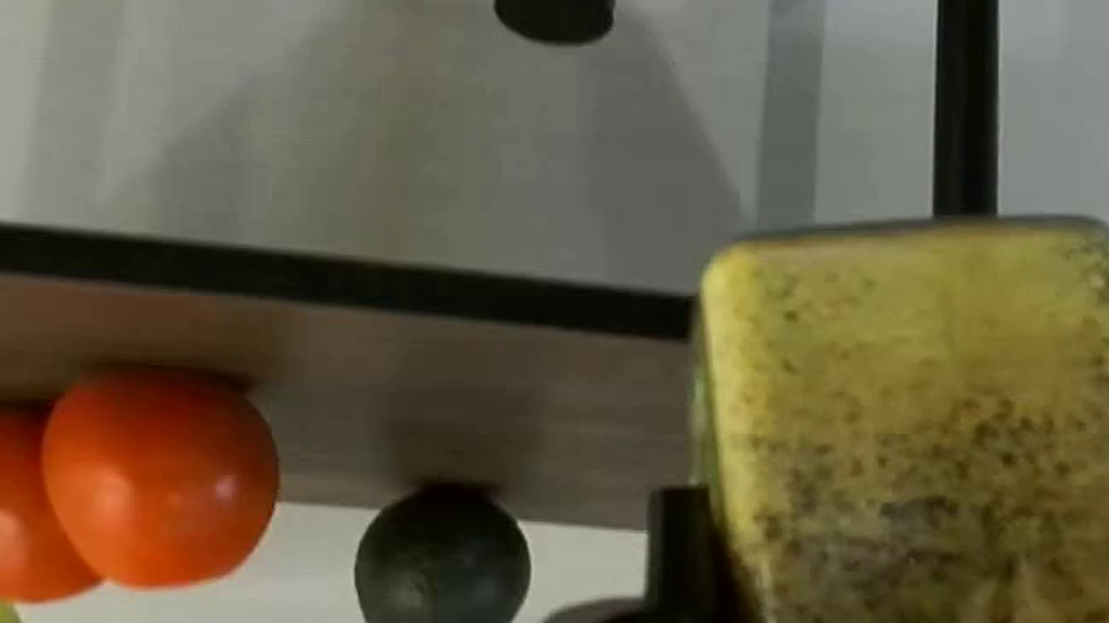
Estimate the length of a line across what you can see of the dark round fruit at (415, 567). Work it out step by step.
True size ≈ 6.6 cm
Edge pixels: (353, 567), (531, 567)
Apparent size = 531 - 353 = 178 px
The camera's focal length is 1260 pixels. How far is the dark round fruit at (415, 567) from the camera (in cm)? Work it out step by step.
Distance = focal length × true size / apparent size = 1260 × 6.6 / 178 = 46.7 cm
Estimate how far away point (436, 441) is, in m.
0.41
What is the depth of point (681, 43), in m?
0.74
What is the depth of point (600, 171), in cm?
72.6
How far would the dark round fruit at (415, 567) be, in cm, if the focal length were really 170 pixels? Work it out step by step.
Distance = focal length × true size / apparent size = 170 × 6.6 / 178 = 6.3 cm
